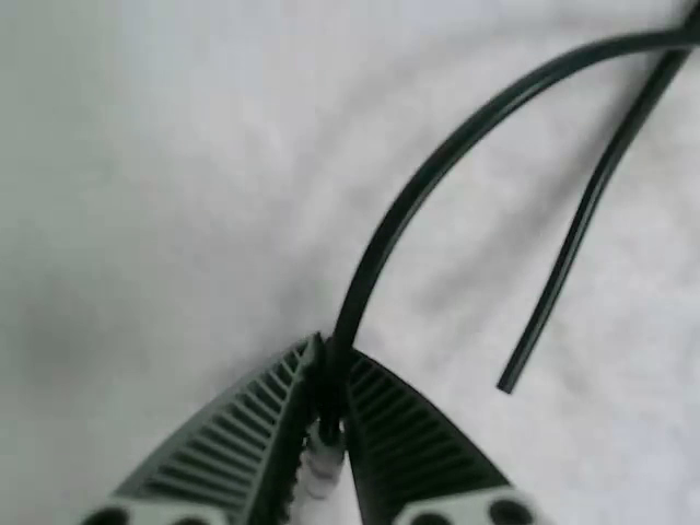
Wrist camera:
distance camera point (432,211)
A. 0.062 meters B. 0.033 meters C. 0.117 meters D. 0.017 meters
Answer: C
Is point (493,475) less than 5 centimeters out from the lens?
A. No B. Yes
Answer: A
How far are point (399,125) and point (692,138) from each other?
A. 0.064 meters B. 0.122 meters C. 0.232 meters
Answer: A
